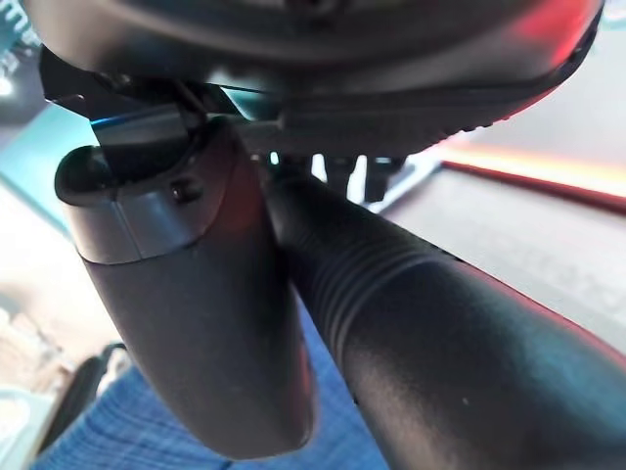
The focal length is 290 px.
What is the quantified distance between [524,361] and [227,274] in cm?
5.7

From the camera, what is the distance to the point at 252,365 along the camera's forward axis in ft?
0.24

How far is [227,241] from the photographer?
0.06 m

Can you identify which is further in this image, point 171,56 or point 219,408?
point 219,408

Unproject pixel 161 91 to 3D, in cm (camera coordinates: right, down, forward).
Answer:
(-2.8, -2.8, 5.4)

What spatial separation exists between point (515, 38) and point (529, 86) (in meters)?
0.01

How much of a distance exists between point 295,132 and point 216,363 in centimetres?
5.8

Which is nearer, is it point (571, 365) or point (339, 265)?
point (571, 365)

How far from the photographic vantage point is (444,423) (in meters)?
0.05

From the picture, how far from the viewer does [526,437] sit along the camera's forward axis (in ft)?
0.14

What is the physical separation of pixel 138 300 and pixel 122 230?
0.052 ft

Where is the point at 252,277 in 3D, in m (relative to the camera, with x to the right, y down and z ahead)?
(-0.014, 0.008, 0.069)

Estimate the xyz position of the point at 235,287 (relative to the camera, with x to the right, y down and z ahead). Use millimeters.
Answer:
(-17, 10, 67)

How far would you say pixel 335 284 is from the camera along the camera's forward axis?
69 millimetres

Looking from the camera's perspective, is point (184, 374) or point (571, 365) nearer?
point (571, 365)

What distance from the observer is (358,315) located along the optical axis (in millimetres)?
62

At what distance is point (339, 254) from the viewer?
7.3 centimetres

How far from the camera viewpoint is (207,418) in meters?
0.08

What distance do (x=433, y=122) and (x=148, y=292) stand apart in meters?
0.07

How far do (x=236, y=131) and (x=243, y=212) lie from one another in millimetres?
19

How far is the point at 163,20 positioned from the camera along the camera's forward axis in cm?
4.1
